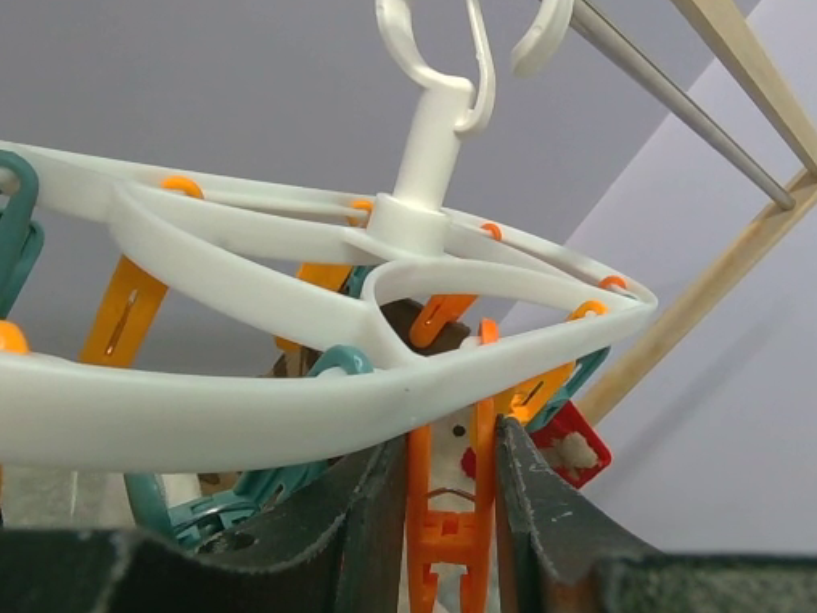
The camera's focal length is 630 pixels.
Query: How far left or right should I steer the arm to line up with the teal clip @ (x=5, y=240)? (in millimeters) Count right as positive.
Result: -103
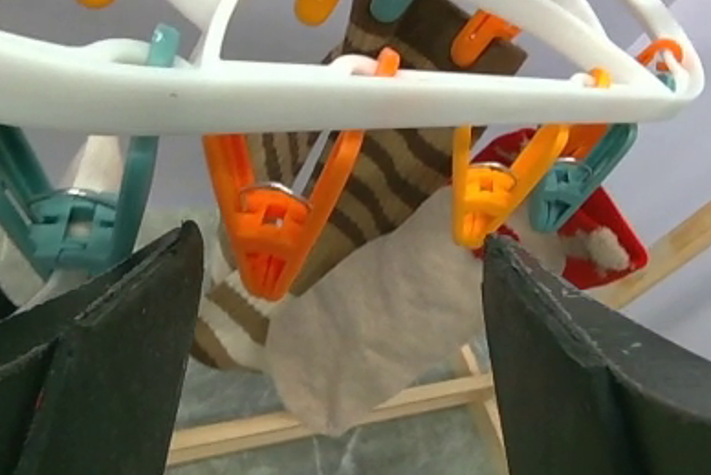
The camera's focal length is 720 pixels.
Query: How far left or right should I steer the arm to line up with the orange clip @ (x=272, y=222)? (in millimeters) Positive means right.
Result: -16
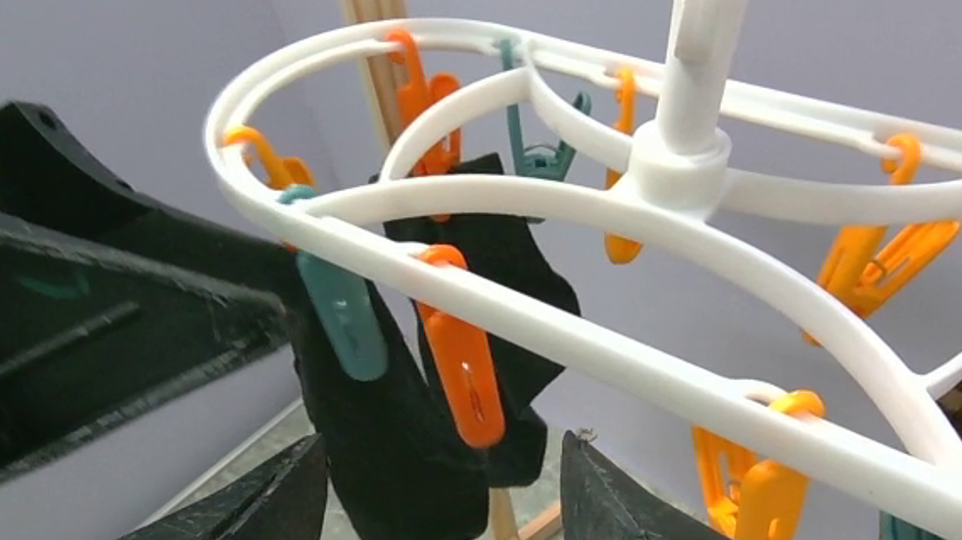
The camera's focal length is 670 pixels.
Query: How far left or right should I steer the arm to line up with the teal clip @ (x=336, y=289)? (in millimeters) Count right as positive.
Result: -34
